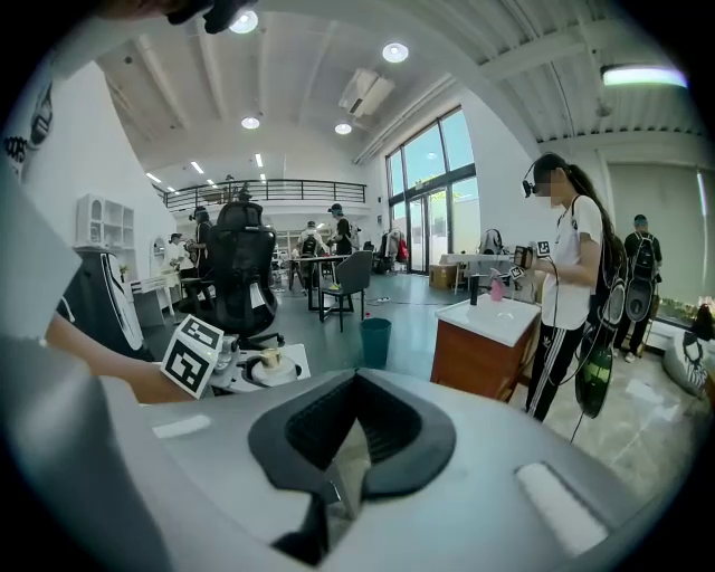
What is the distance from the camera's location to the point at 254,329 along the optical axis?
0.96 m

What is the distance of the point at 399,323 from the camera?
1824 mm

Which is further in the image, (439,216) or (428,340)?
(439,216)

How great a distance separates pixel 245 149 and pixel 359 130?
413.2 cm

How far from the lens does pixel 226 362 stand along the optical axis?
0.19 m

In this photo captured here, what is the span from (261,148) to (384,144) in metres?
4.17

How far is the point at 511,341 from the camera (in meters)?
0.49

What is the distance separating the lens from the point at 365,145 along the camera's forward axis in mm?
4955

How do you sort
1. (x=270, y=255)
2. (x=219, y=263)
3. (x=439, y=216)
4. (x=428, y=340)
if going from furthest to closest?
1. (x=439, y=216)
2. (x=428, y=340)
3. (x=270, y=255)
4. (x=219, y=263)

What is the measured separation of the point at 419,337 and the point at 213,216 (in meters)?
6.17

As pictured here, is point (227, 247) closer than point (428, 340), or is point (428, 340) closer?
point (227, 247)

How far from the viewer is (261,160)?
449.7 centimetres

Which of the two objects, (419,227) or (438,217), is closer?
(438,217)

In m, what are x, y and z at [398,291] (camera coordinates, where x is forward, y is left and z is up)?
(3.157, -0.773, -0.101)

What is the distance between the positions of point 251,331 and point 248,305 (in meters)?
0.17

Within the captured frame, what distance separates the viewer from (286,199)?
4891 millimetres

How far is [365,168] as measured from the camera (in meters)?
5.61

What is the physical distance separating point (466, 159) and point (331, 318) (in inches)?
170.05

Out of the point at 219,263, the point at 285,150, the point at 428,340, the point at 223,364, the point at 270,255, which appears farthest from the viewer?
the point at 285,150

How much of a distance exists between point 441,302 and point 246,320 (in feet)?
8.23

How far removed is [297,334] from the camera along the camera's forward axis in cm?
160.3

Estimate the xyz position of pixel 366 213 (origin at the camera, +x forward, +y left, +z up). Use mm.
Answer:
(5954, -341, 2673)

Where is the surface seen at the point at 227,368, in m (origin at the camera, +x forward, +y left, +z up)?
(0.187, 0.183, -0.116)
